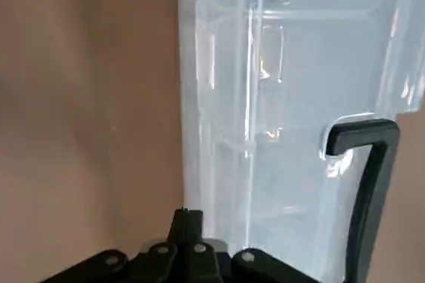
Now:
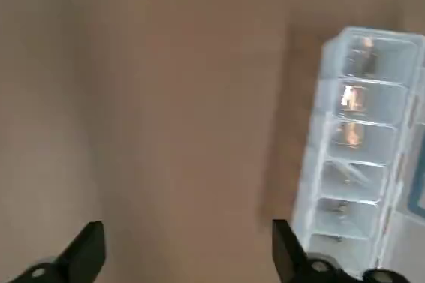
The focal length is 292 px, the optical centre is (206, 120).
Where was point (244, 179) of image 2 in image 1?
[78, 248]
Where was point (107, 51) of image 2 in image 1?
out of view
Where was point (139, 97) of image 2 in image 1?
out of view
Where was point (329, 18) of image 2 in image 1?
out of view
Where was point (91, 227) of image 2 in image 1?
on the gripper
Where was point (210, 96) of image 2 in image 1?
out of view
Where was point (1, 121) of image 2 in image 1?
out of view
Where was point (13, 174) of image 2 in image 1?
out of view
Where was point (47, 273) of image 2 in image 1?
on the gripper
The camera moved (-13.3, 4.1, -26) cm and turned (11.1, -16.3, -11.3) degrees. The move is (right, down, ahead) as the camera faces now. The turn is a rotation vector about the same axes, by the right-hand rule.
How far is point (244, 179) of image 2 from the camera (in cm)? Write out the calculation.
Same point in image 1: (78, 248)
Lens distortion: small
Without the rotation = (78, 248) rotated by (-11.1, 16.3, 11.3) degrees = (133, 285)
Shift in x = 133 - 244 = -111 px
Pixels from centre = 133 - 206 = -73 px
Depth = (focal length · move right - pixels from centre · move ahead) / shift = (292 · (-13.3) - (-73) · (-26)) / (-111) = (-3883.6 - 1898) / (-111) = -5781.6 / (-111) = 52.1 cm
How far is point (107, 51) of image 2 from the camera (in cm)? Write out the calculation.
Same point in image 1: out of view, so can't triangulate
Estimated depth ≈ 50.1 cm
